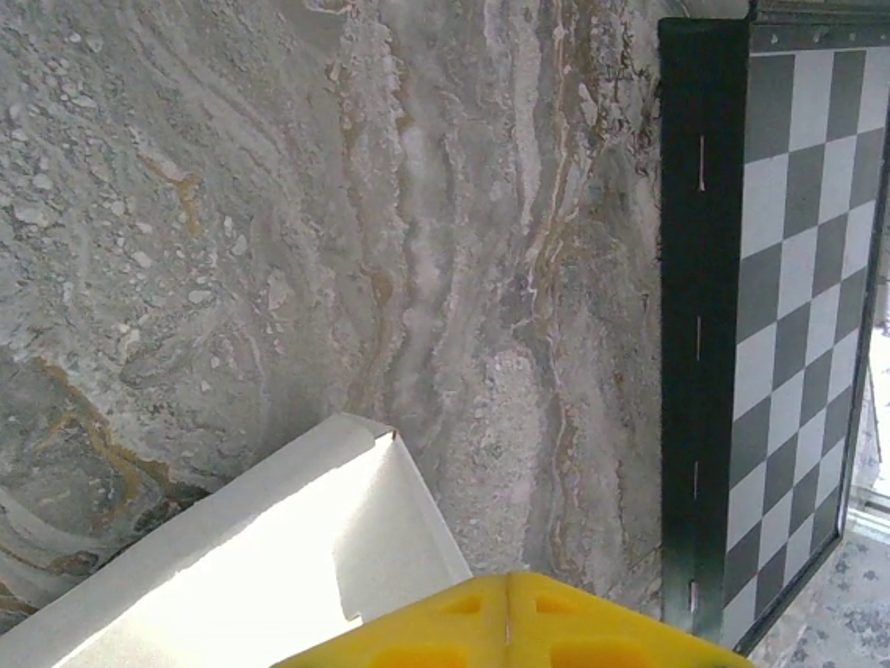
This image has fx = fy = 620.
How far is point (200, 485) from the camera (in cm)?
17.0
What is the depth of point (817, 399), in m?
0.367
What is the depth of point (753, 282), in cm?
27.7
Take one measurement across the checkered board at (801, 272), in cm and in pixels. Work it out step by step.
Actual size ≈ 31.9 cm
Edges: (769, 606), (823, 49)
Size in pixels = √((823 - 769)² + (606 - 49)²) = 560 px
